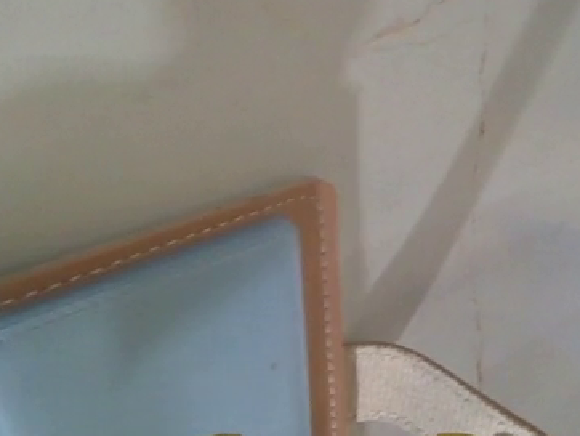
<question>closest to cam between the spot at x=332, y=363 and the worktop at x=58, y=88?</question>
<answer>worktop at x=58, y=88</answer>
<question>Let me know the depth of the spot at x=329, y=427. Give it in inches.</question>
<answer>5.0</answer>
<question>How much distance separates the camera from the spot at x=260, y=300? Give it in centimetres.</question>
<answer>10.4</answer>
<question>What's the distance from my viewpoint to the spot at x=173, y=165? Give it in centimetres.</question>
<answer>9.7</answer>
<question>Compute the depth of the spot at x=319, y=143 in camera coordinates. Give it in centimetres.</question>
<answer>11.4</answer>
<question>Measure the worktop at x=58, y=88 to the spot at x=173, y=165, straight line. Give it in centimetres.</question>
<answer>2.0</answer>
